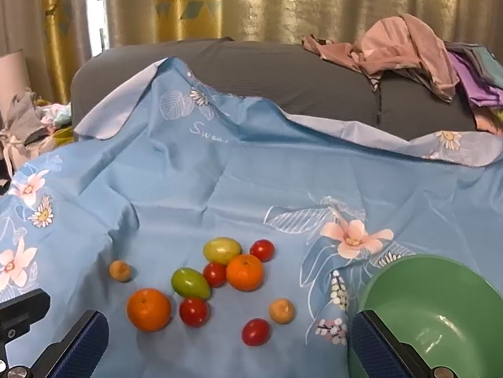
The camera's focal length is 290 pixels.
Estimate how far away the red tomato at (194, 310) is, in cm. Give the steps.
True size ≈ 3.1 cm
Edges: (194, 297), (194, 327)
Size in the image = 327 - 297 = 30 px
Depth = focal length * true size / size in the image = 290 * 3.1 / 30 = 30.0 cm
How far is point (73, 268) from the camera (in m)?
0.34
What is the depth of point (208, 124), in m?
0.61
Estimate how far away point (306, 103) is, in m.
0.58
